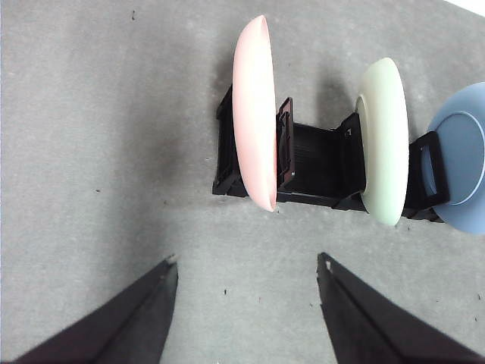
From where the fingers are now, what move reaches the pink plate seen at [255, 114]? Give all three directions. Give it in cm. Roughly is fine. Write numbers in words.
One centimetre to the right / two centimetres up / eighteen centimetres forward
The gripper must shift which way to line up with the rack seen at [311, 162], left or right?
Right
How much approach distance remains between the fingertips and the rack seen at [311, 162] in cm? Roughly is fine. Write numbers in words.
Thirty-six centimetres
